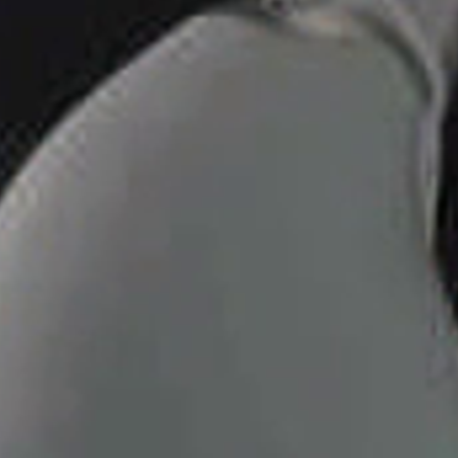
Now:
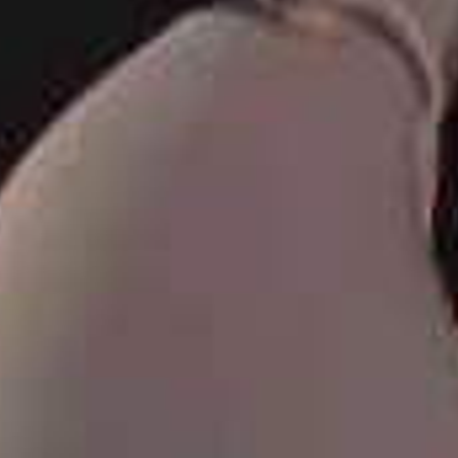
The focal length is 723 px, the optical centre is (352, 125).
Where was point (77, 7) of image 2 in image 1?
out of view
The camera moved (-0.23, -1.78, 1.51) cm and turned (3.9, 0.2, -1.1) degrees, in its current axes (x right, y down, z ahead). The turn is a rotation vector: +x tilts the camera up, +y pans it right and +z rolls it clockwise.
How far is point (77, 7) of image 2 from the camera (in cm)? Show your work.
Match in image 1: out of view, so can't triangulate
Depth ≈ 85.3 cm
